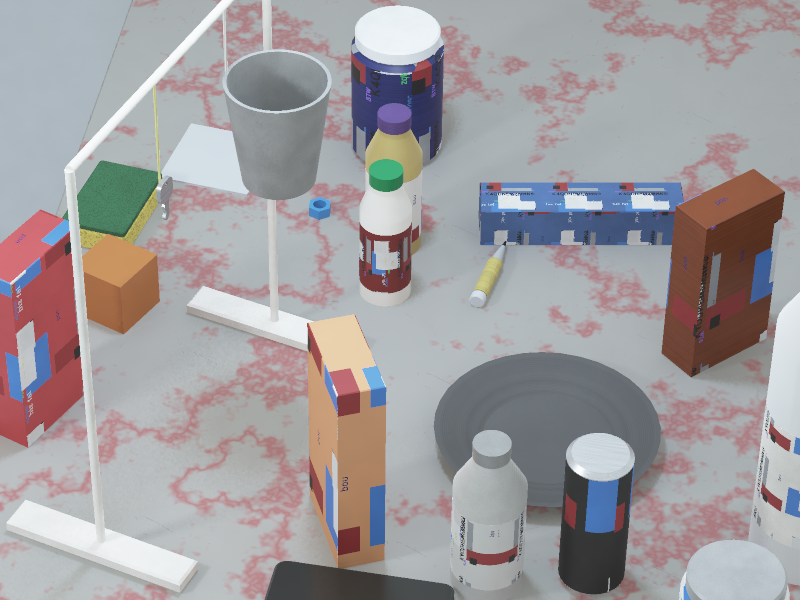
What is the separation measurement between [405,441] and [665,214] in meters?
0.357

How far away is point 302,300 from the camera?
2433 mm

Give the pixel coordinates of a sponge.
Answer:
(115, 202)

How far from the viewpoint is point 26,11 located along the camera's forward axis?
422.3 centimetres

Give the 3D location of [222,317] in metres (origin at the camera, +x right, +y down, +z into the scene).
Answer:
(-0.156, 0.015, 2.399)

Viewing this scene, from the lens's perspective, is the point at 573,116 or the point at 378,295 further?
the point at 573,116

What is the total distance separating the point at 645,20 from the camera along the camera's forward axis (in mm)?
2775

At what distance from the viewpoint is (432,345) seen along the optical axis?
2.388 metres

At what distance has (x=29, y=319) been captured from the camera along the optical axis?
7.253 feet

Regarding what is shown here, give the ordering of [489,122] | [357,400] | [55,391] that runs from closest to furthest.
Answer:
[357,400] → [55,391] → [489,122]

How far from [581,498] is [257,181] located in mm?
360

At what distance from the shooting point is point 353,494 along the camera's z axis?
2129mm

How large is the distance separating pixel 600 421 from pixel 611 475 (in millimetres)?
237

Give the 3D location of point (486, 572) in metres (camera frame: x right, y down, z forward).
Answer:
(0.068, 0.213, 2.129)

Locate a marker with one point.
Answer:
(487, 278)

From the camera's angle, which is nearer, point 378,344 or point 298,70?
point 298,70

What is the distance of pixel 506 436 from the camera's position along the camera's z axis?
6.842ft

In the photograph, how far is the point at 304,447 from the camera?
90.03 inches

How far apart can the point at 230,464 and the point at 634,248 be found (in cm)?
45.9
